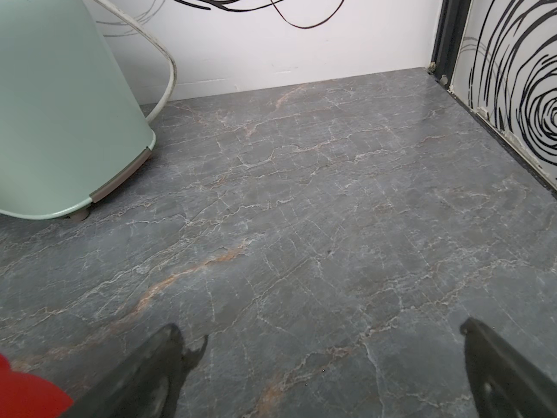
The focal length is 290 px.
Would you say the mint-green smooth-sided toaster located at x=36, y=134 is less than 50 centimetres from the gripper's fingertips?
yes
